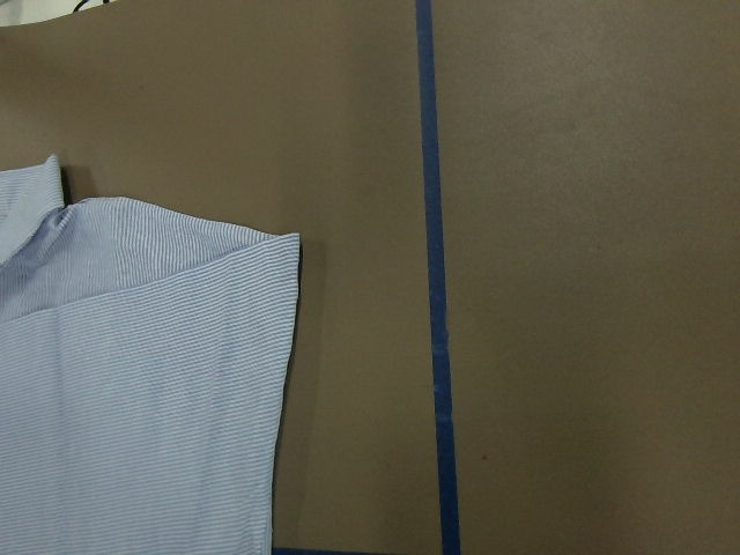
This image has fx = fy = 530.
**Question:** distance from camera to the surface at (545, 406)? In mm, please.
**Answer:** Maybe 288 mm.

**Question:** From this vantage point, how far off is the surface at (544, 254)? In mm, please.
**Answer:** It's 301 mm away.

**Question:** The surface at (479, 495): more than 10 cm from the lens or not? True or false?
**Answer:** true

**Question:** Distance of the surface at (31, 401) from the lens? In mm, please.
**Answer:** Maybe 379 mm.

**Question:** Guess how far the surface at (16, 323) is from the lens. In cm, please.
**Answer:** That's 39.3 cm.

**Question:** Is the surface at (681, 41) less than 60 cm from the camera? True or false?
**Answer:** true

